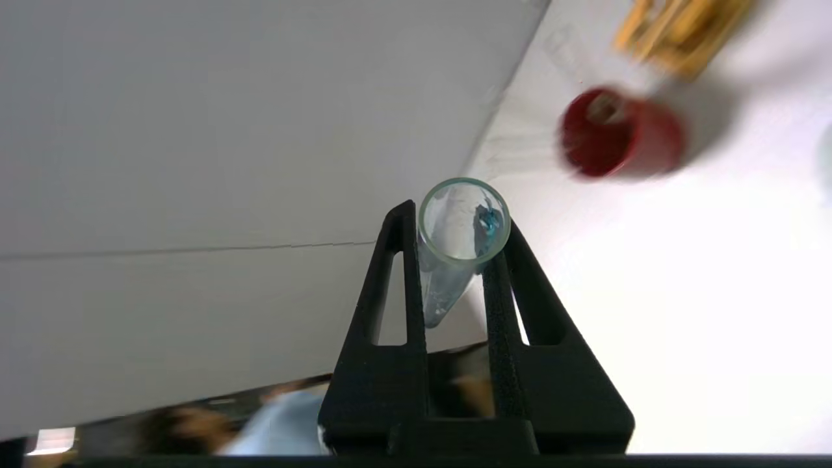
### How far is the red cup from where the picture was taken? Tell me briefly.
Roughly 38.2 cm from the viewpoint.

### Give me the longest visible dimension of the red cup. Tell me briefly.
Best guess, 10.4 cm.

